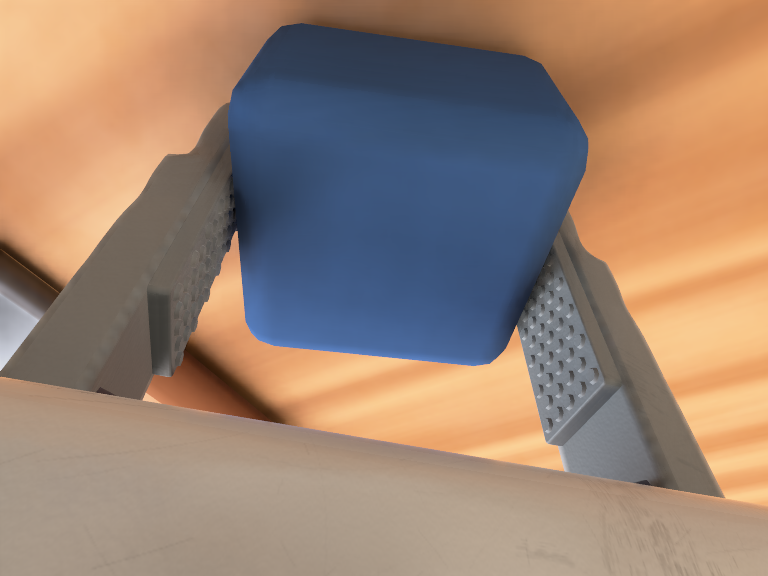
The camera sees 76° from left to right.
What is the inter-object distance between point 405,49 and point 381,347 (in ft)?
0.23

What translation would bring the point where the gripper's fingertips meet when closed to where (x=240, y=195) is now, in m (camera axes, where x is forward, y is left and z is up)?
(-0.045, 0.031, -0.016)

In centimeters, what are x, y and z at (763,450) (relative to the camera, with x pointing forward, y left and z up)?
(24.2, -18.8, -8.0)

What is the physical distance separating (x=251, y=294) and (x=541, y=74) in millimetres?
81

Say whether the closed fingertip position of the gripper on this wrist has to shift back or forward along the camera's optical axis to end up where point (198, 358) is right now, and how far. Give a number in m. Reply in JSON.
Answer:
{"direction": "forward", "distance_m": 0.064}

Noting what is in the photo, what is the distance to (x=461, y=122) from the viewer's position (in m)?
0.09

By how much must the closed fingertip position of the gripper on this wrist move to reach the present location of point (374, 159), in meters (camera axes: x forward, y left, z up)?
(-0.054, 0.004, -0.011)

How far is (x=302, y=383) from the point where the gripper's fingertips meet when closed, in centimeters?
11.3

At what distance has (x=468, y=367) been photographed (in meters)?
0.21

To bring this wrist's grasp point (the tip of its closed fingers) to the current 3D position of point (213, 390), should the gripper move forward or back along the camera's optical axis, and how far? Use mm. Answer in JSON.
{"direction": "forward", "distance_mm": 58}

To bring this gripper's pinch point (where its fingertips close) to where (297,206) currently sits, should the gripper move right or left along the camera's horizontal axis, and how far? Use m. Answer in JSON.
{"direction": "left", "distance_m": 0.019}

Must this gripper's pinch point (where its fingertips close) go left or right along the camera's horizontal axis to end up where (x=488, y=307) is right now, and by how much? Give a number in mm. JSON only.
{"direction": "right", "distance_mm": 22}

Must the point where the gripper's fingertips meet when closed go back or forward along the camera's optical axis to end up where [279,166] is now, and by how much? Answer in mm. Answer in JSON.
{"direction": "back", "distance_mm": 53}

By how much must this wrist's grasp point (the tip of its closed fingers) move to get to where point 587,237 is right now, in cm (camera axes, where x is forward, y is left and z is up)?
(1.8, -6.5, -1.7)

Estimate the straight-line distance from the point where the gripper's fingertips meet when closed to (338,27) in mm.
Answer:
40

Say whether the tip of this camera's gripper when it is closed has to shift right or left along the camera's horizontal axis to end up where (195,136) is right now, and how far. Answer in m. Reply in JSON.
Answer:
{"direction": "left", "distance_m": 0.056}

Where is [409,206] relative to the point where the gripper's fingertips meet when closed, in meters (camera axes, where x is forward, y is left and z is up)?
(-0.047, -0.003, -0.018)

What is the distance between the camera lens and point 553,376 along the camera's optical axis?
102 millimetres

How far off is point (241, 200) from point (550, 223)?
0.06m

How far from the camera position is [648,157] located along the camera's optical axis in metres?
0.14
